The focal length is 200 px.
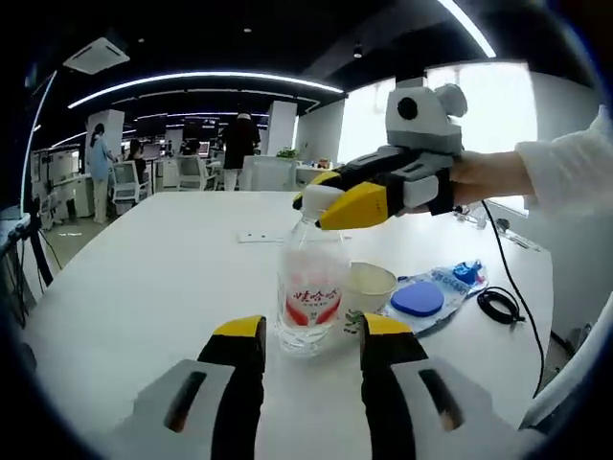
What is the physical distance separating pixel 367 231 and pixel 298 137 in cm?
668.7

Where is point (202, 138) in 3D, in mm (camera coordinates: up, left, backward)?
(1478, 1826, -2754)

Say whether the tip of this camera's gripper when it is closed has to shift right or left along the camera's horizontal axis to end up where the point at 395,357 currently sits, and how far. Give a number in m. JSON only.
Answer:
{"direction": "right", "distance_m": 0.035}

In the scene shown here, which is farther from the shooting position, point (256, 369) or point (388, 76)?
point (388, 76)

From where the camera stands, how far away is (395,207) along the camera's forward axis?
13.6 cm

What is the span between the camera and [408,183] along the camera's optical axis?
0.128 metres

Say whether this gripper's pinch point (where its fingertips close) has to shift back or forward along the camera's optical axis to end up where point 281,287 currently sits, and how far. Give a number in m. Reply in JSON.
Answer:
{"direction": "forward", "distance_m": 0.034}

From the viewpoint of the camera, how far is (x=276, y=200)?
2.708 feet

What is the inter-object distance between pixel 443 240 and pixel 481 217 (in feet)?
2.470

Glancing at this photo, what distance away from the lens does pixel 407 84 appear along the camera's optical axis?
7.926 ft

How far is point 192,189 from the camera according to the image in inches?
94.45

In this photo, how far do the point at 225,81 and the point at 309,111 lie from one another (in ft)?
10.098

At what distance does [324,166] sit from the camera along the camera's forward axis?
3.809 m

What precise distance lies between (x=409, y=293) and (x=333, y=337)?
154mm

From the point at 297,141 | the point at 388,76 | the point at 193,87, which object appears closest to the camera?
the point at 388,76

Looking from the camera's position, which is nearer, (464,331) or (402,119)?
(402,119)

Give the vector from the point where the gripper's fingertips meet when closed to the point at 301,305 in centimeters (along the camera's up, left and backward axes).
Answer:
(-1.0, 0.6, -2.6)

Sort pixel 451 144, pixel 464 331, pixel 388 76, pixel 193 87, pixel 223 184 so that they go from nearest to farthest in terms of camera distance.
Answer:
pixel 451 144, pixel 464 331, pixel 223 184, pixel 388 76, pixel 193 87

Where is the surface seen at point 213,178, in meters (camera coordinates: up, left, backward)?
(0.730, 1.486, -2.694)

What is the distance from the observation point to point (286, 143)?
5.680 metres

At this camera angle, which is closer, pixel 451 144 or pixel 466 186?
pixel 451 144

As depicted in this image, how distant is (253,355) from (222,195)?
88.7cm

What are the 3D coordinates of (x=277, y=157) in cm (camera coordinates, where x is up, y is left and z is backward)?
(58.7, 29.8, -160.9)

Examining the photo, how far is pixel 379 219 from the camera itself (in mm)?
136

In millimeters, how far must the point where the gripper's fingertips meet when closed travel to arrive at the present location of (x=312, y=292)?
22

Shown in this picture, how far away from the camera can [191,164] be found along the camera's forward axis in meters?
2.241

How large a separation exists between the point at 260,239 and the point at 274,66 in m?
4.274
